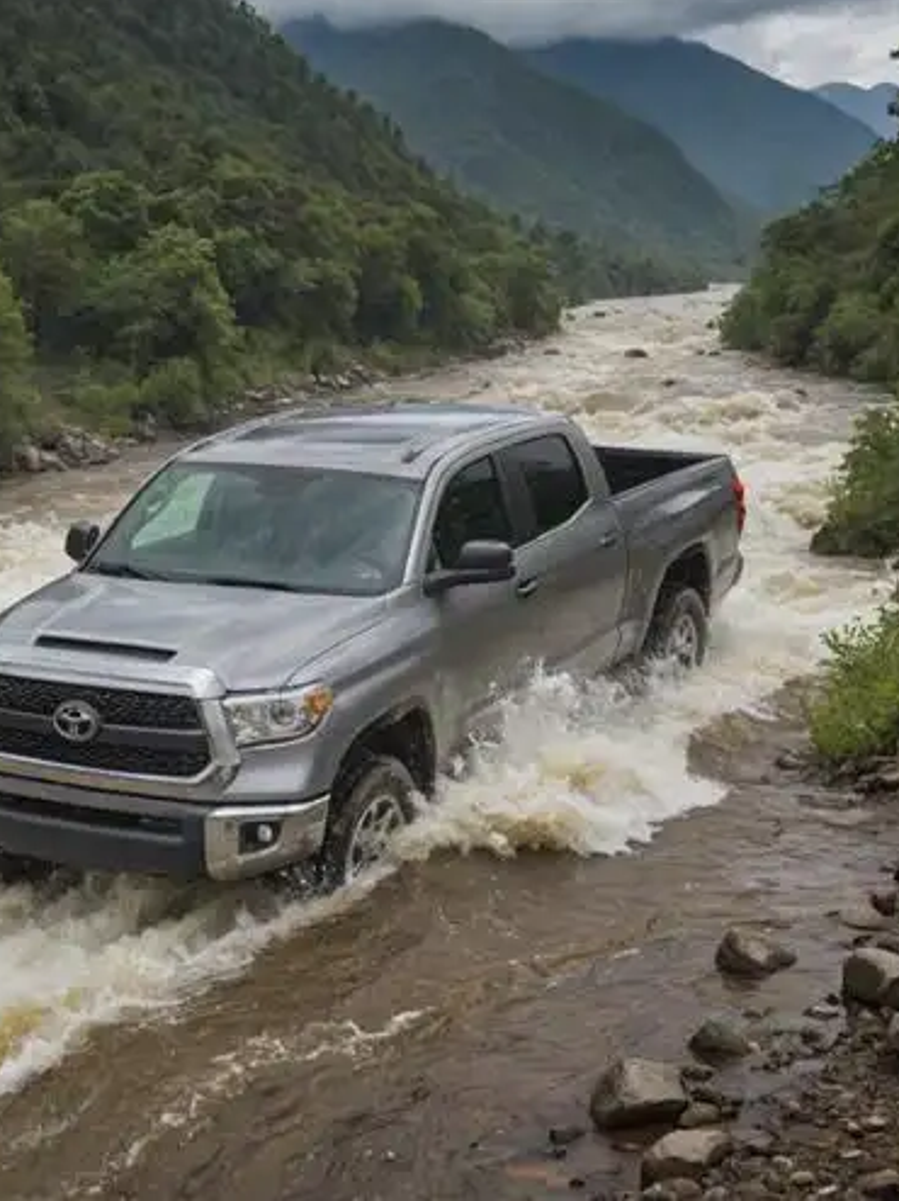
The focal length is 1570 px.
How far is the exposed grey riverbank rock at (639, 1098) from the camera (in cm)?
483.6
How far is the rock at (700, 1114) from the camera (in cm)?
476.2
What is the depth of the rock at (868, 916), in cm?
644.9
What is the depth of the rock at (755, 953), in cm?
602.7
